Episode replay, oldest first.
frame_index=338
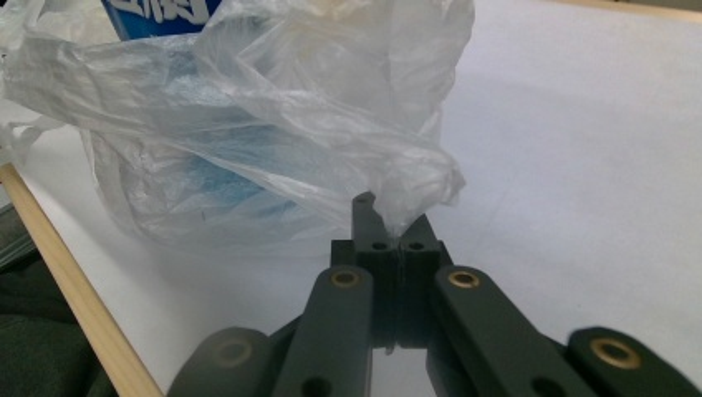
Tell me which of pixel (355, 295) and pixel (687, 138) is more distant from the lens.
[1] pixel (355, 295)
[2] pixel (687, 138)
2

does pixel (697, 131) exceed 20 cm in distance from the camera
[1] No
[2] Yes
2

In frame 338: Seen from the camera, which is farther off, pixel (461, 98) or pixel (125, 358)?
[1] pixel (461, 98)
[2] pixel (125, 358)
1

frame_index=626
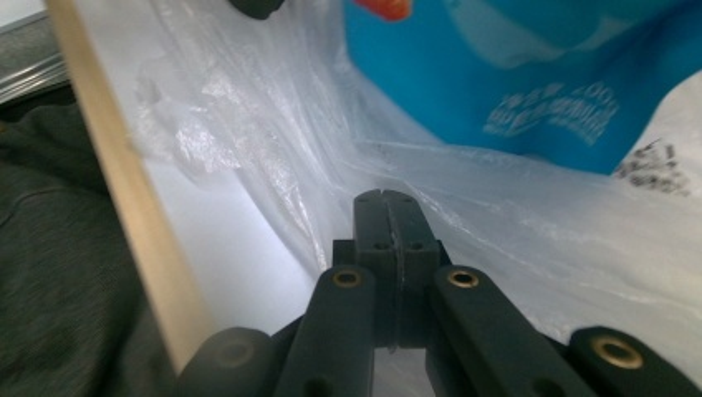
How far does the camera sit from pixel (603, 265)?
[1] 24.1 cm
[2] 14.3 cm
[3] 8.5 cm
3

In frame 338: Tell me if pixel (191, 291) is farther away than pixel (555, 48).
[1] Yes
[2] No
2

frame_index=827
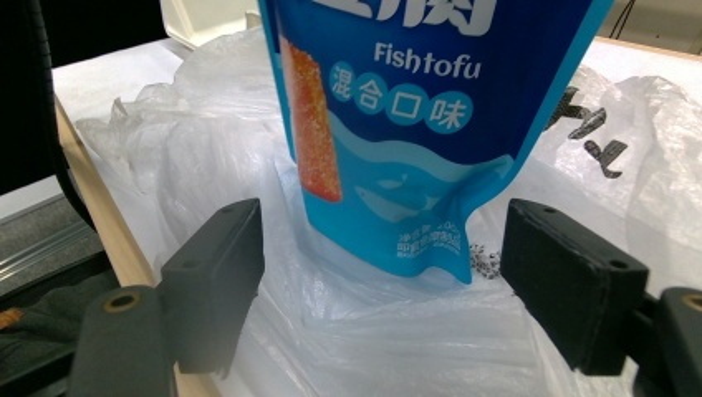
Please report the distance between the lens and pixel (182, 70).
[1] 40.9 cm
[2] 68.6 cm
1

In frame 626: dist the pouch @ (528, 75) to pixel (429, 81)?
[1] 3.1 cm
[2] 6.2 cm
1

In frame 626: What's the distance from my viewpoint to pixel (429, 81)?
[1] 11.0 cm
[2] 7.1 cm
1

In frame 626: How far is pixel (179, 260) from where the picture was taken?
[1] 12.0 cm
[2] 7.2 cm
1

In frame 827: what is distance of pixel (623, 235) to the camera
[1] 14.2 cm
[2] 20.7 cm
2

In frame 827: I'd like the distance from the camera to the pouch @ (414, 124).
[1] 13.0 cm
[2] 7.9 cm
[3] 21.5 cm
1

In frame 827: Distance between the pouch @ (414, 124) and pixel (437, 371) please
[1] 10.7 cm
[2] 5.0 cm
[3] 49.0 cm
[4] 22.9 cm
1

